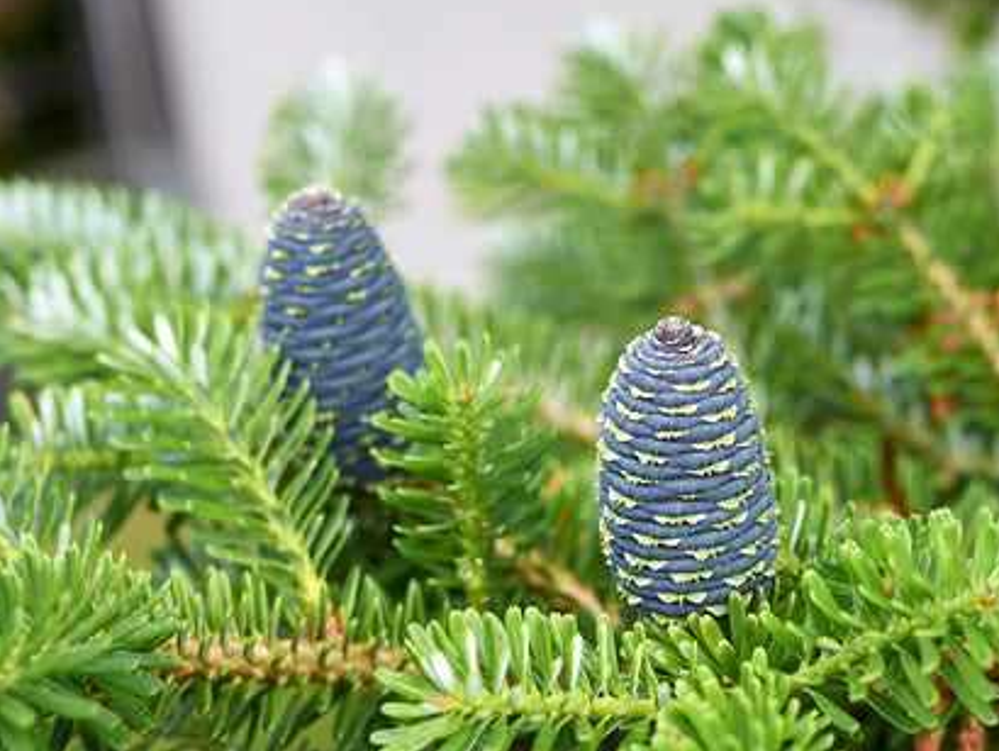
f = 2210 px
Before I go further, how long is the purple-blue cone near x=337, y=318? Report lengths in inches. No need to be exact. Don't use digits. two inches
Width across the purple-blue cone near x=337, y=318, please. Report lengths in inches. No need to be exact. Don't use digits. one inch
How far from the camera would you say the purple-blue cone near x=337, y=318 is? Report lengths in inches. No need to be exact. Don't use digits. sixteen inches
